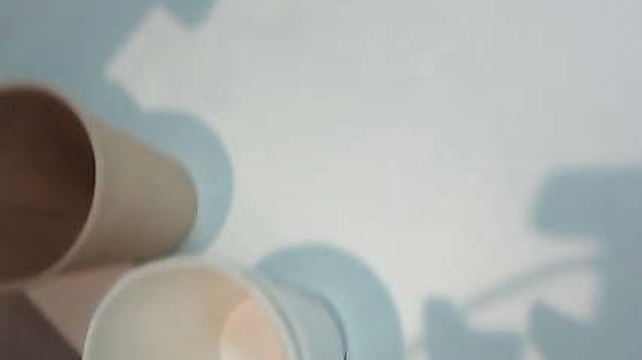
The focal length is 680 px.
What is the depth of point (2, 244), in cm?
27.8
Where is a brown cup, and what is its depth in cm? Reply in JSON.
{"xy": [42, 192], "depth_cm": 30.7}
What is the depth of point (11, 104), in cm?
26.5
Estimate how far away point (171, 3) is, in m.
0.346
